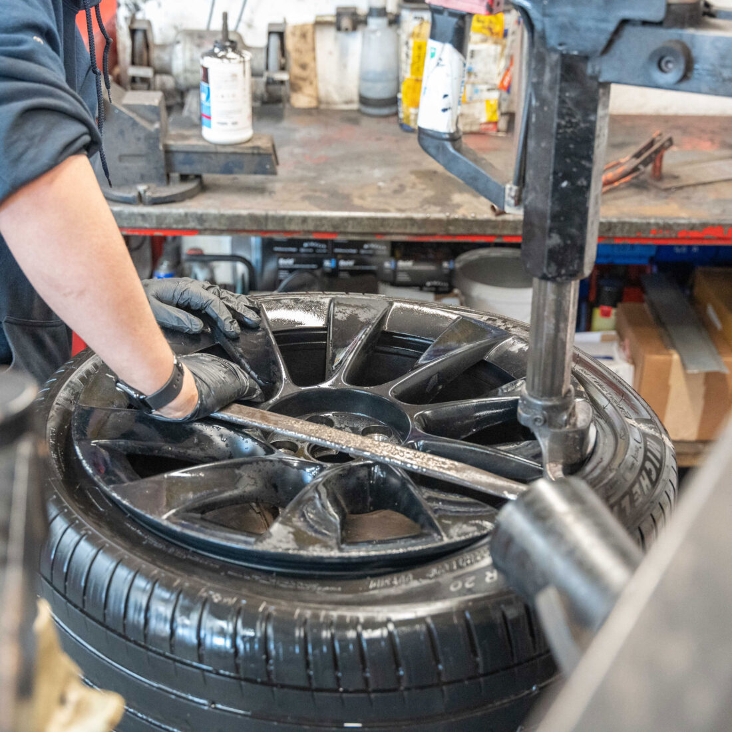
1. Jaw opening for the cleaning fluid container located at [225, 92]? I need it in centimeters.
8 centimeters
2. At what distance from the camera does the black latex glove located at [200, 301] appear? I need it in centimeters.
153 centimeters
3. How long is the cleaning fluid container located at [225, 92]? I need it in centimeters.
22 centimeters
